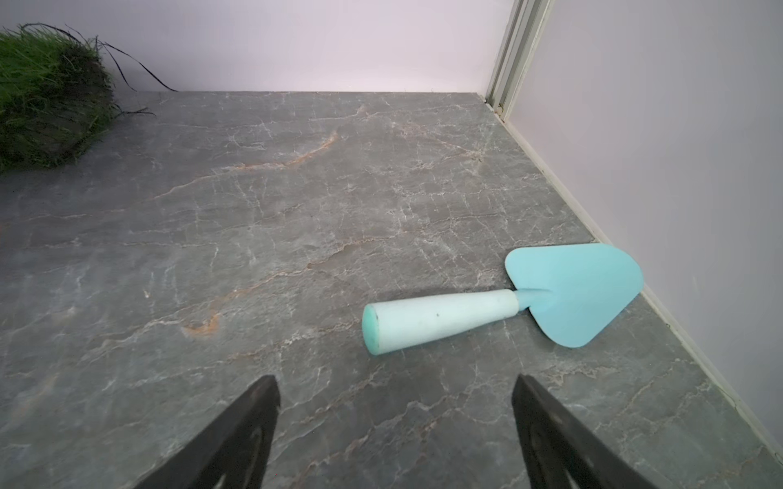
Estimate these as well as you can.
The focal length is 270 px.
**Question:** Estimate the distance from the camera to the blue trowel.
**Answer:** 18.2 centimetres.

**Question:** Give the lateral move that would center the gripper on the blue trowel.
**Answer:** Right by 7.5 centimetres.

